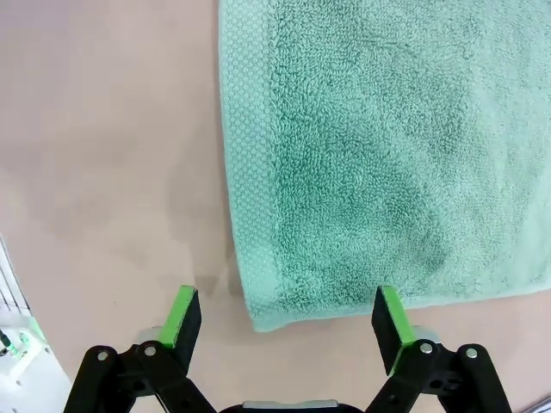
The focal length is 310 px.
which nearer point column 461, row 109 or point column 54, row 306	Point column 461, row 109
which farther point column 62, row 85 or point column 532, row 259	Point column 532, row 259
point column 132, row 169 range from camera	127 mm
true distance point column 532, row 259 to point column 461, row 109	114 mm
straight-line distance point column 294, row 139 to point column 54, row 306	179 mm
